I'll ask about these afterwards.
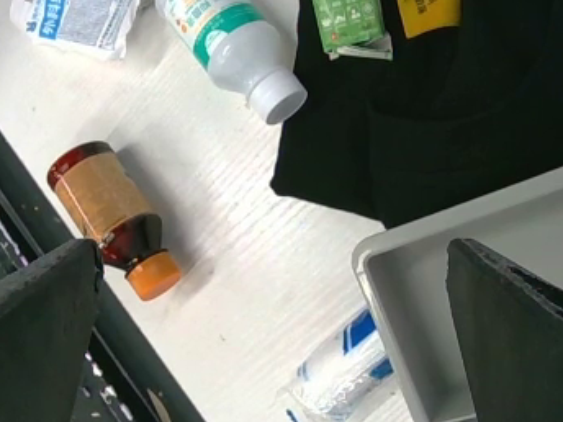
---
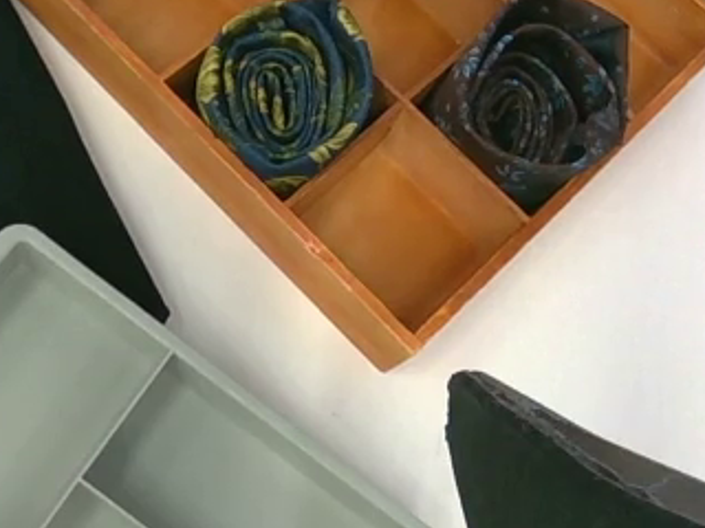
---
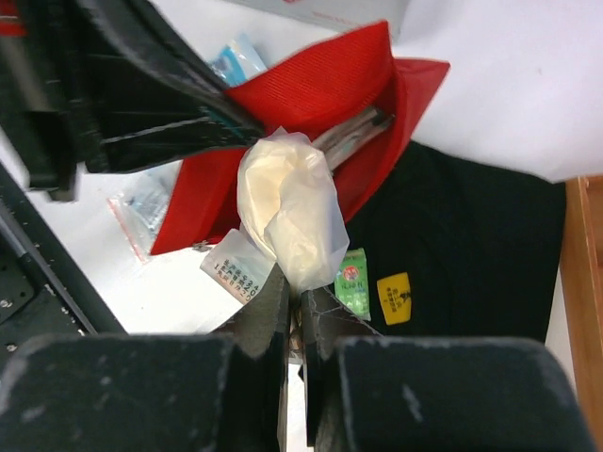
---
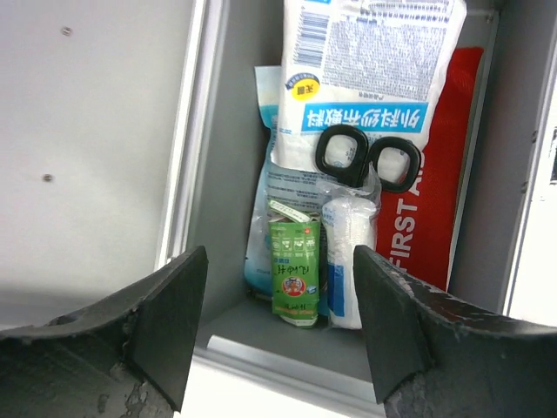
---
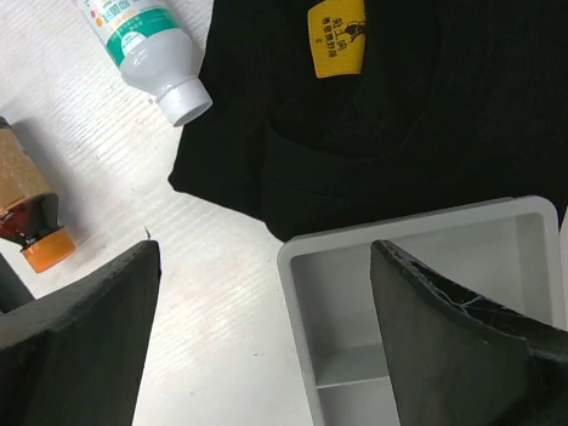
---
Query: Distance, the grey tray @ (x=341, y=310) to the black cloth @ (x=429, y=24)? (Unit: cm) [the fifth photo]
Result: Estimated: 17.7 centimeters.
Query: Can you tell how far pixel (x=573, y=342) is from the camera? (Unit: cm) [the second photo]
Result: That's 46.5 centimeters.
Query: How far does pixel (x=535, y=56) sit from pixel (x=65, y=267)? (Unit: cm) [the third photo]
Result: My estimate is 58.7 centimeters.
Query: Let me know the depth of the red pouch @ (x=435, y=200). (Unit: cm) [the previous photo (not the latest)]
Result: I'd estimate 22.1 centimeters.
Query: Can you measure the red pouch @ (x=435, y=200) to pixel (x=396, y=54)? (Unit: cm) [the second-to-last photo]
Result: Roughly 9.5 centimeters in a straight line.
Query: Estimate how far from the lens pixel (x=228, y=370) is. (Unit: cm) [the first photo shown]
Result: Somewhere near 39.0 centimeters.
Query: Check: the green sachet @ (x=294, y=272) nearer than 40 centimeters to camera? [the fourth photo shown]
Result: yes
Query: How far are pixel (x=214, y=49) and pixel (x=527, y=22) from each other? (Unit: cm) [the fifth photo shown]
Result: ~17.8 centimeters
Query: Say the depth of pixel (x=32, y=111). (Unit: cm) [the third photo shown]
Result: It's about 12.8 centimeters away.
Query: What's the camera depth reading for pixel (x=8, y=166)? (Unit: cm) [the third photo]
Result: About 44.9 centimeters.
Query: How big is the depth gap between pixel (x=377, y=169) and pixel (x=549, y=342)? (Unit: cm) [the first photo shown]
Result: Pixel (x=377, y=169) is 23.0 centimeters farther back.
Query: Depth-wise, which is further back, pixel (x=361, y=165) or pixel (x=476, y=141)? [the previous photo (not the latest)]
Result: I'd go with pixel (x=476, y=141).
